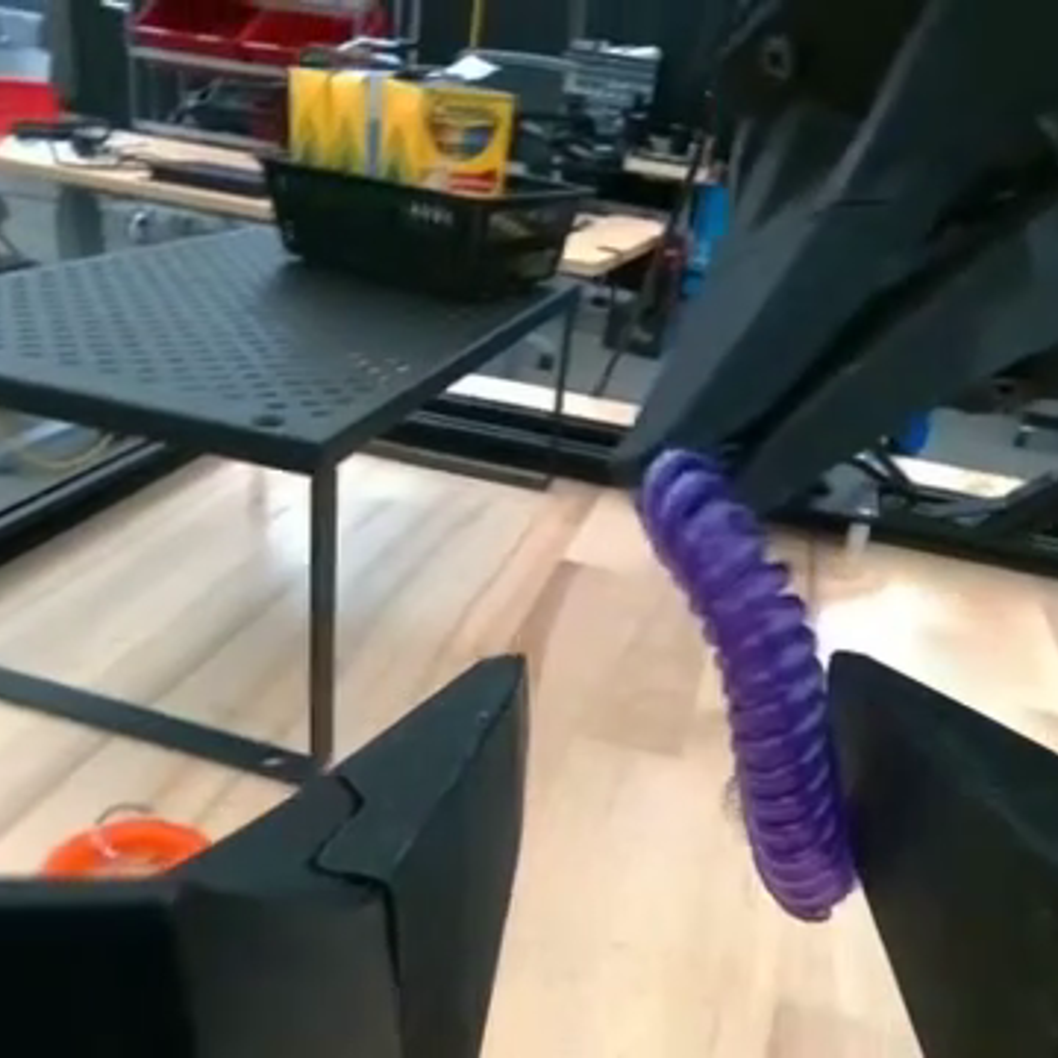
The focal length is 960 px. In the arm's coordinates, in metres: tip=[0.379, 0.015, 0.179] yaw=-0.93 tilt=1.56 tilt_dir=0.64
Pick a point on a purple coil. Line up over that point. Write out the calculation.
Purple coil: at (709, 539)
Spot straight below the gripper: (683, 704)
Gap right in the picture ≈ -0.001 m
Gap up in the picture ≈ -0.005 m (measured in the arm's xy plane; from this camera angle, the point appears above the landing spot)
Picture right, in the arm's axes = (cos(yaw), sin(yaw)) = (cos(-0.93), sin(-0.93)) = (0.598, -0.802)
Picture up, in the arm's axes = (-sin(yaw), cos(yaw)) = (0.802, 0.598)
Move = gap right · picture right + gap up · picture up = -0.001 · (0.598, -0.802) + (-0.005) · (0.802, 0.598) = (-0.005, -0.002) m
Goal = tip + move = (0.379, 0.015) + (-0.005, -0.002) = (0.374, 0.013) m
Length of the move = √((-0.005)² + (-0.002)²) = 0.005 m
Lined up before the move (within 0.02 m)? 0.005 < 0.02, so yes
